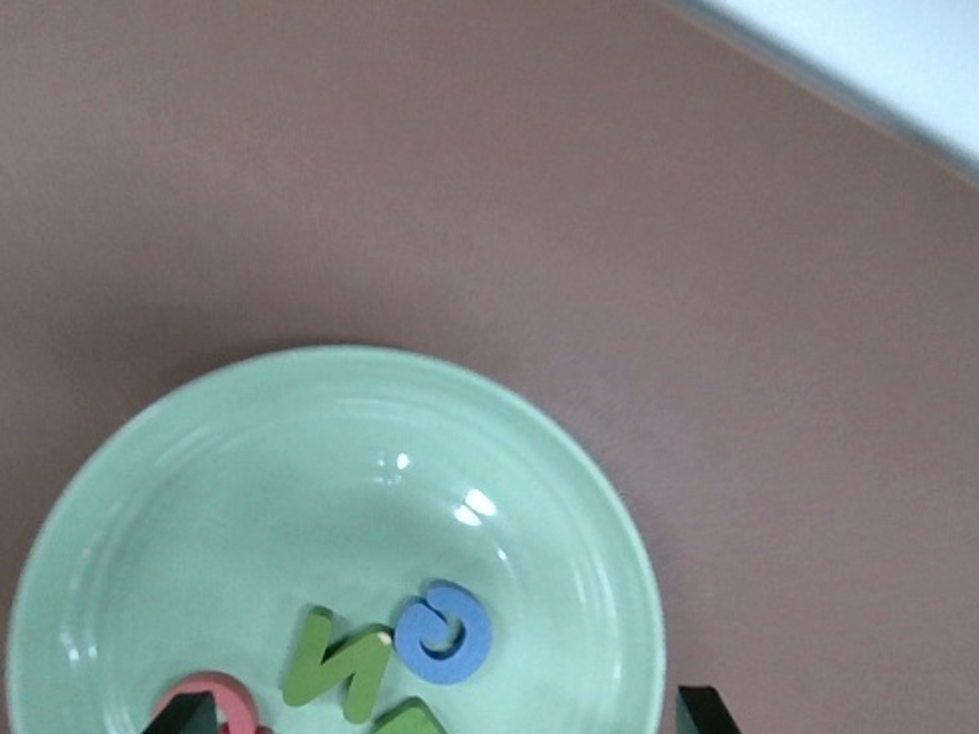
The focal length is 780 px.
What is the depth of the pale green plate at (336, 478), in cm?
24.0
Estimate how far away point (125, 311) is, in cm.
25.3
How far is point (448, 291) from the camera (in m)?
0.264
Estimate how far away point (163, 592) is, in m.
0.252
